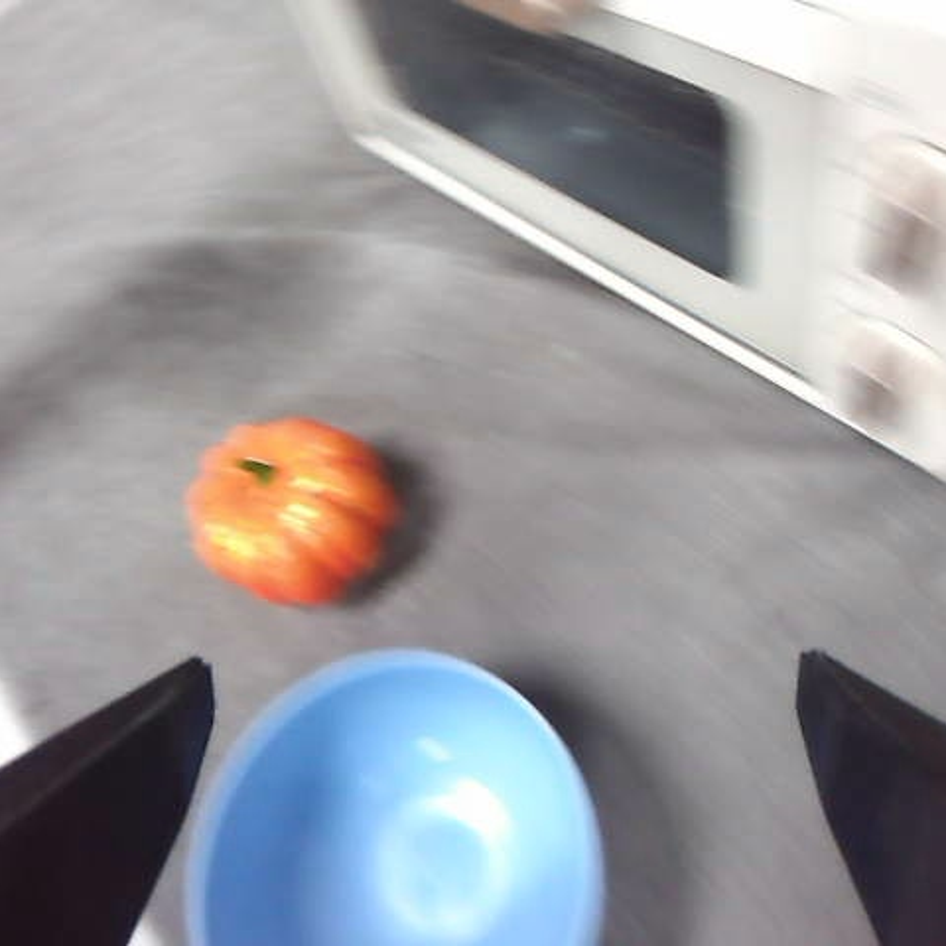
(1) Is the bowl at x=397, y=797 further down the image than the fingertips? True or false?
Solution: True.
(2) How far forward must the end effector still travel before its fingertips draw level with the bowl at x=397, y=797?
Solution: In the pointing direction, the distance still to close between the jaws and the bowl at x=397, y=797 is 175 millimeters.
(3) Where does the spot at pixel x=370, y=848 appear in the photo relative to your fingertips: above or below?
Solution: In the photo, the spot at pixel x=370, y=848 is below the fingertips.
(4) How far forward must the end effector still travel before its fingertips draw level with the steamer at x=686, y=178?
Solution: In the pointing direction, the distance still to close between the jaws and the steamer at x=686, y=178 is 240 millimeters.
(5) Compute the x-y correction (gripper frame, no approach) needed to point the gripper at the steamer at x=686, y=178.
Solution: Aligning the claw with the steamer at x=686, y=178 in the gripper frame takes 67 millimeters to the right and 54 millimeters up.
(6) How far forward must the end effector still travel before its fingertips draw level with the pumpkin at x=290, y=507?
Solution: In the pointing direction, the distance still to close between the jaws and the pumpkin at x=290, y=507 is 235 millimeters.
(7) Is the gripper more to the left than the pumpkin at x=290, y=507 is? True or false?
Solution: False
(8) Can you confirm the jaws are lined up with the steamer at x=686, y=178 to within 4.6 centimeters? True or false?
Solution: False
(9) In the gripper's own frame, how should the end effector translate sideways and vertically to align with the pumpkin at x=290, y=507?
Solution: To line the gripper up with the pumpkin at x=290, y=507 in its own frame, it should move 89 millimeters to the left and 76 millimeters down.
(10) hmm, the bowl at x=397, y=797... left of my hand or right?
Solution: To bring the tool in line with the bowl at x=397, y=797, nudge it left.
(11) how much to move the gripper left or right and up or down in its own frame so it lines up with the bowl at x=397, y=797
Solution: To center the bowl at x=397, y=797 on the tool axis, the gripper moves 43 millimeters to the left and 174 millimeters down.
